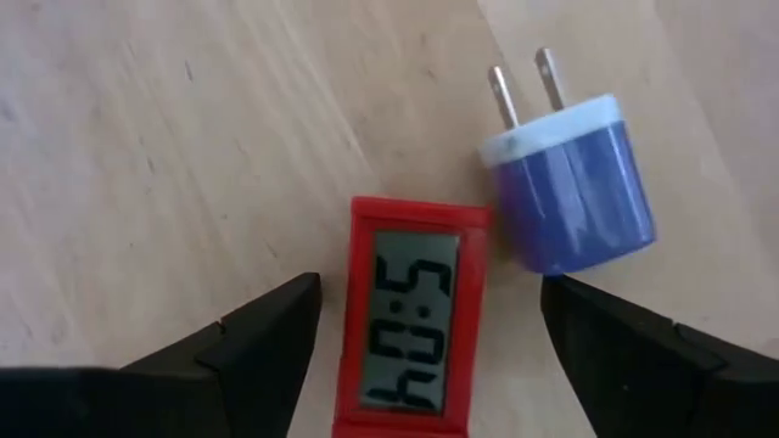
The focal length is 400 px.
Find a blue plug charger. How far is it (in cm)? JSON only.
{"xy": [566, 183], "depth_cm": 8.7}
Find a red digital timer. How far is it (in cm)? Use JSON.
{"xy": [408, 329], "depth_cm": 10.2}
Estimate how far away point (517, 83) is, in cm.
11.5
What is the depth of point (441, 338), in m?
0.102
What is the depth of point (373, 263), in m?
0.101
